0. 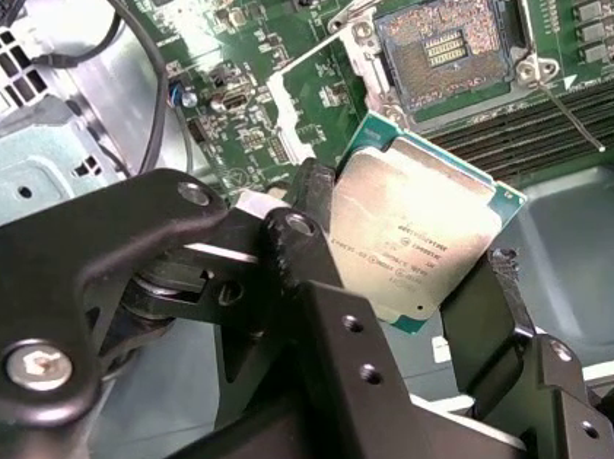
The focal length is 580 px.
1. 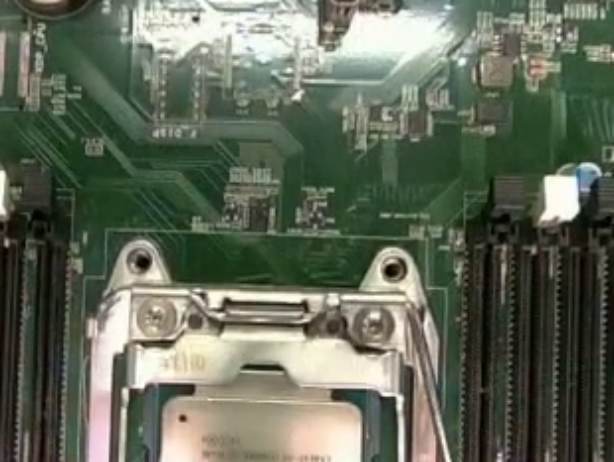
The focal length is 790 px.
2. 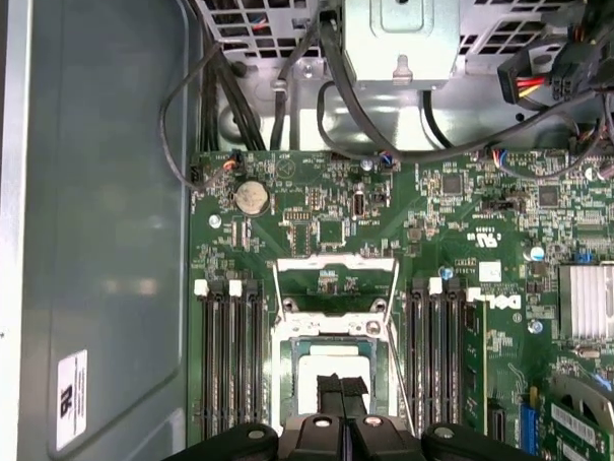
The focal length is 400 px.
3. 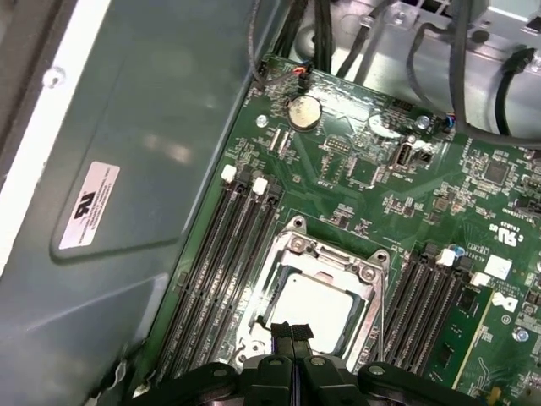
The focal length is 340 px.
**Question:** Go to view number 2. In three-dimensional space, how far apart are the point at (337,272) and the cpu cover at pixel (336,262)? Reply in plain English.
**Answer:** Going straight from the point at (337,272) to the cpu cover at pixel (336,262) covers 6 mm.

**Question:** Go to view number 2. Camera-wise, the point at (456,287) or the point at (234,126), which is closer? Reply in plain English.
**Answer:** Measured from the camera, the closer of the point at (456,287) and the point at (234,126) is the point at (456,287).

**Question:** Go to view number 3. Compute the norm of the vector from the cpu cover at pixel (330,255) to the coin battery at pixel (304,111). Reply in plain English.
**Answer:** The coin battery at pixel (304,111) lies at a distance from the cpu cover at pixel (330,255) of about 91 mm.

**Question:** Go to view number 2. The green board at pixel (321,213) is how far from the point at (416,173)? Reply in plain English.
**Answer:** From the point at (416,173) to the green board at pixel (321,213) it is 64 mm.

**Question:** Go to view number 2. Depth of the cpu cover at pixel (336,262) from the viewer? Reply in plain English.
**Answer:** The camera sees the cpu cover at pixel (336,262) at a depth of 245 mm.

